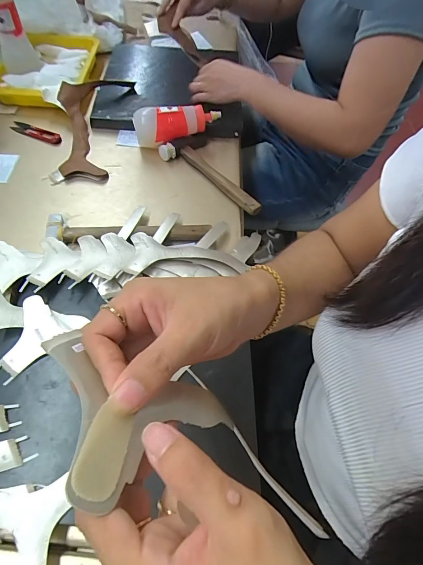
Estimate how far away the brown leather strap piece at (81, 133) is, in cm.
63.2
